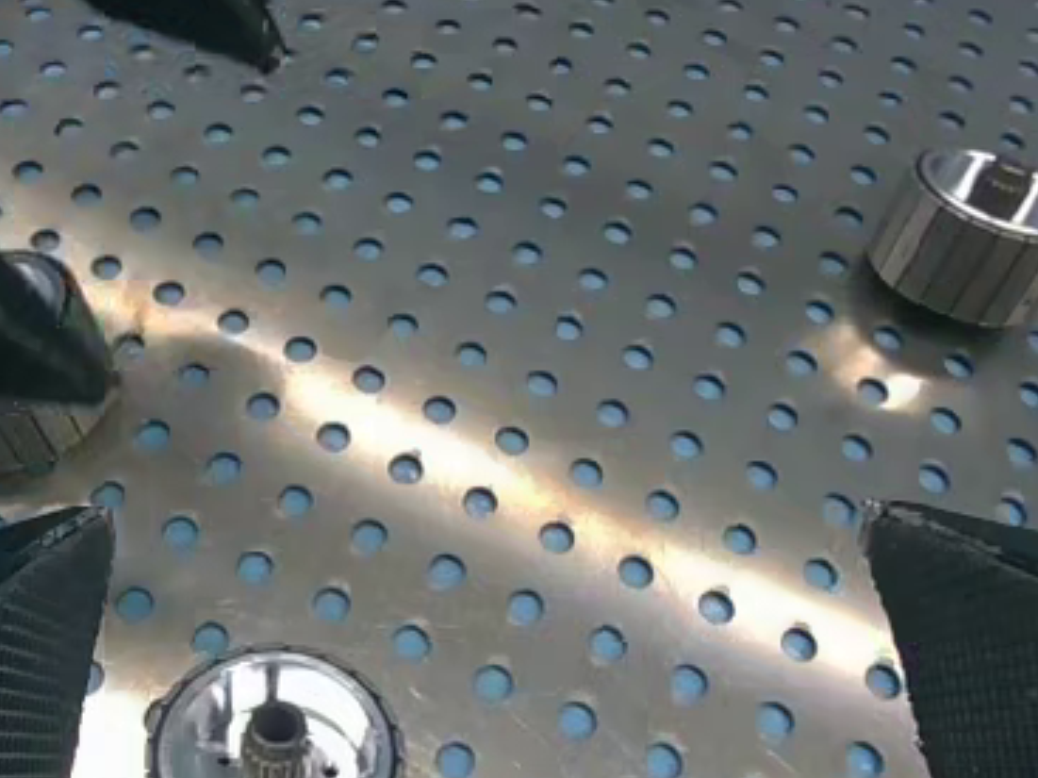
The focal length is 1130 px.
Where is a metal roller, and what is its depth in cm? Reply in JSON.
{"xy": [977, 239], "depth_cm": 22.5}
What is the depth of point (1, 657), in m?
0.077
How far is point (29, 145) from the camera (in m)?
0.258
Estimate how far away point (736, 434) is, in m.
0.225
